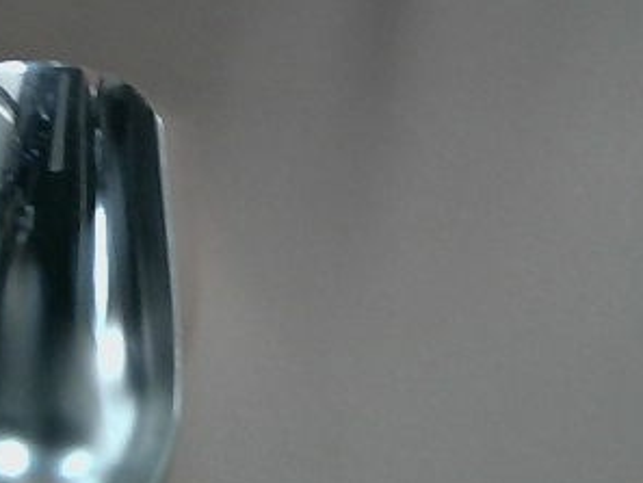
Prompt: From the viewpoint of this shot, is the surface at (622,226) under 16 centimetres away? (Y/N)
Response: N

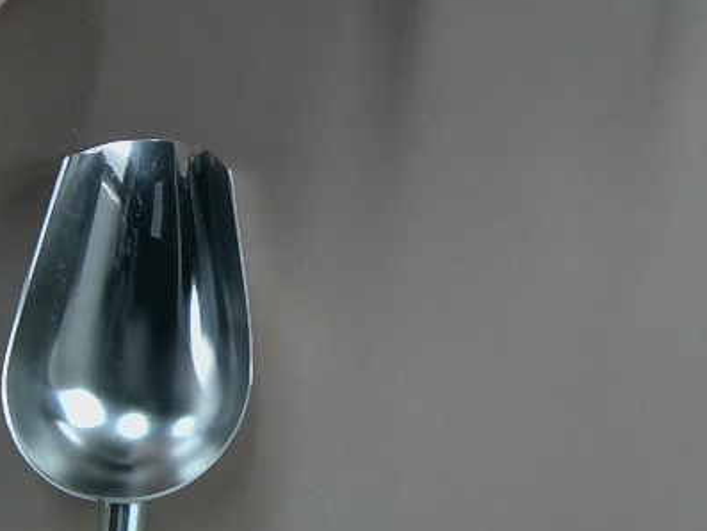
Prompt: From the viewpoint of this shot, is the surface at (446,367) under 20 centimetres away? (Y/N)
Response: N

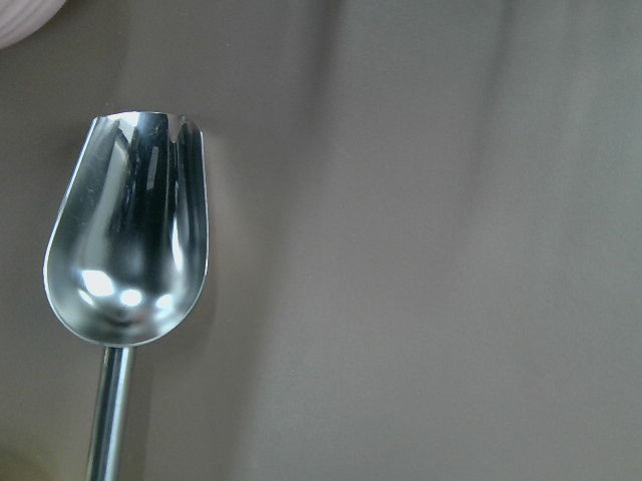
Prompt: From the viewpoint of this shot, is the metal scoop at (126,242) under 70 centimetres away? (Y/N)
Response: Y

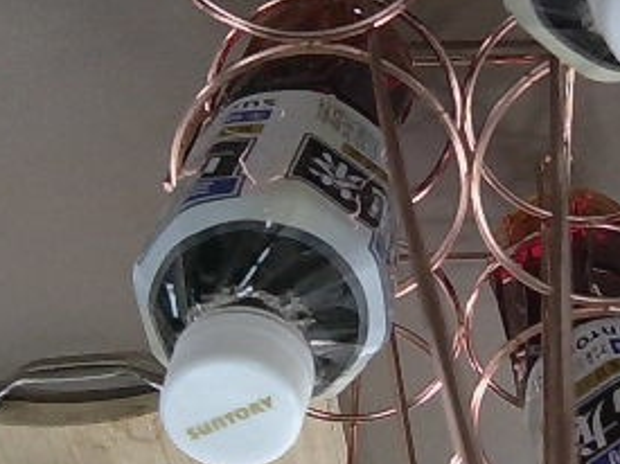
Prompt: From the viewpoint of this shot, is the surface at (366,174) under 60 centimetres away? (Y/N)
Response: Y

